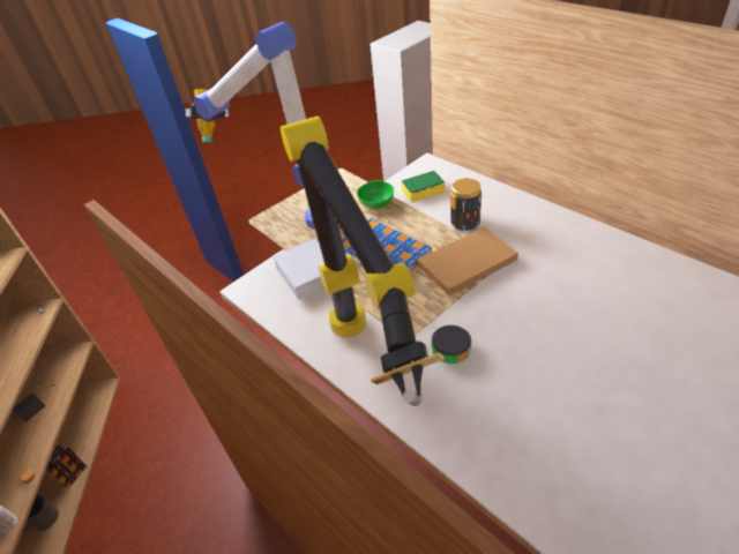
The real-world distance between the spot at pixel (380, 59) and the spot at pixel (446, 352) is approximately 1.59 meters.
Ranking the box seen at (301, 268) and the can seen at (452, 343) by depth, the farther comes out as the box.
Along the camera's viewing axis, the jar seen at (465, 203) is 1.37 meters out.
